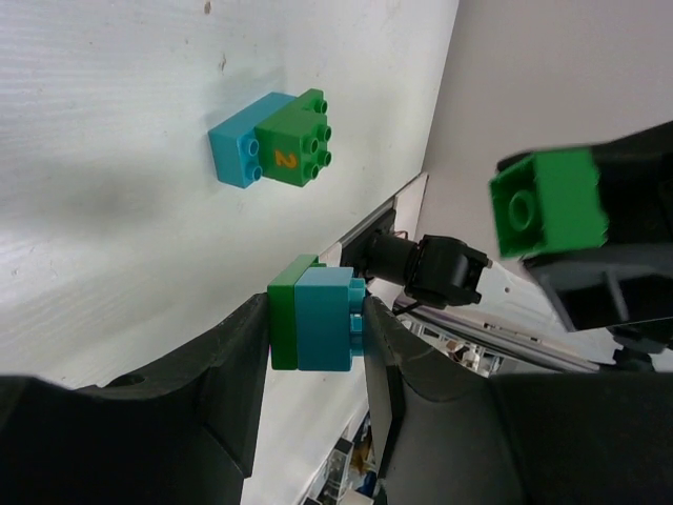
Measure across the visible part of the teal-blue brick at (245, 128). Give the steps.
True span ≈ 5.5 cm
Opposite edges: (223, 181), (258, 100)
Span in the image = √((258 − 223)² + (181 − 100)²) = 88 px
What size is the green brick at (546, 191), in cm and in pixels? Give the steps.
True span ≈ 3.3 cm
Opposite edges: (541, 151), (555, 251)
Span in the image = √((555 − 541)² + (251 − 151)²) = 101 px
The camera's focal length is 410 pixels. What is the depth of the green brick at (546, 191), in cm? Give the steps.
Depth = focal length × true span / span in the image = 410 × 3.3 / 101 = 13.4 cm
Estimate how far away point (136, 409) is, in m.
0.047
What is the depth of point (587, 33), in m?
0.606
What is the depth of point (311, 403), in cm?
55.5
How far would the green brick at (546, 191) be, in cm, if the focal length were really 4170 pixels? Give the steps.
Depth = focal length × true span / span in the image = 4170 × 3.3 / 101 = 136.2 cm
